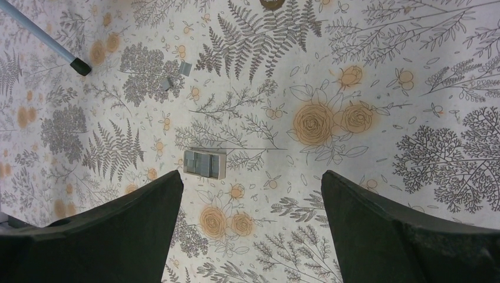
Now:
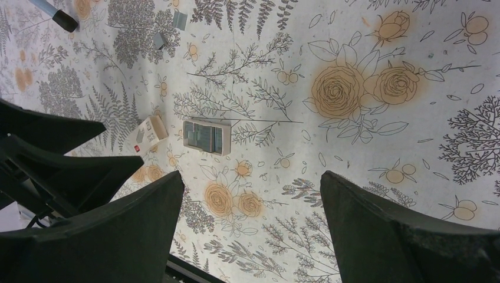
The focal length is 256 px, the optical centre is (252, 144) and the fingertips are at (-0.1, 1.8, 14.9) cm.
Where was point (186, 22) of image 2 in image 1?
[190, 69]
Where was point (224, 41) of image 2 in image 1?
[222, 85]
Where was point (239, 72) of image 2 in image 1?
[234, 109]
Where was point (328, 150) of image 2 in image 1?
[308, 171]
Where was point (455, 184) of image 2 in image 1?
[407, 194]
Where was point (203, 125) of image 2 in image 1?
[201, 154]
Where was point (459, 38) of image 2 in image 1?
[396, 85]
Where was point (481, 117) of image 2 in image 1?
[418, 141]
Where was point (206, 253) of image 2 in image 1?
[199, 277]
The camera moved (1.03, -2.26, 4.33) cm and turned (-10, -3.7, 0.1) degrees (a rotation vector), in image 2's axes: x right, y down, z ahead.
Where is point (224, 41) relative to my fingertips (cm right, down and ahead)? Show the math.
In image 1: (222, 85)
Lens distortion: small
With the camera's turn undone = (222, 85) rotated by (10, 3.7, -0.1) degrees = (237, 36)
Parallax in x = 237 - 224 = 13 px
Pixels from centre = 237 - 252 = -15 px
Depth = (focal length × move right - pixels from centre × move ahead) / parallax = (256 × 1.03 - (-15) × 4.33) / 13 = (263.68 - (-64.95)) / 13 = 328.63 / 13 = 25.3 cm
Right of the camera = (x - centre x) × depth / focal length = (224 - 252) × 25.3 / 256 = -2.8 cm
Down from the camera = (y - centre y) × depth / focal length = (41 - 144) × 25.3 / 256 = -10.2 cm
Offset = (right, down, depth) - fingertips = (-2.8, -10.2, 25.3) - (-0.1, 1.8, 14.9) = (-2.7, -12.0, 10.4) cm
Between the fingers? no
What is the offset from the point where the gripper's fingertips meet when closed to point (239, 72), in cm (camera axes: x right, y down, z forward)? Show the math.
In image 1: (234, 109)
Lens distortion: small
With the camera's turn undone = (234, 109) rotated by (10, 3.7, -0.1) degrees = (250, 62)
Parallax in x = 250 - 239 = 11 px
Pixels from centre = 250 - 252 = -2 px
Depth = (focal length × move right - pixels from centre × move ahead) / parallax = (256 × 1.03 - (-2) × 4.33) / 11 = (263.68 - (-8.66)) / 11 = 272.34 / 11 = 24.8 cm
Right of the camera = (x - centre x) × depth / focal length = (239 - 252) × 24.8 / 256 = -1.3 cm
Down from the camera = (y - centre y) × depth / focal length = (72 - 144) × 24.8 / 256 = -7.0 cm
Offset = (right, down, depth) - fingertips = (-1.3, -7.0, 24.8) - (-0.1, 1.8, 14.9) = (-1.2, -8.8, 9.9) cm
Between the fingers? no
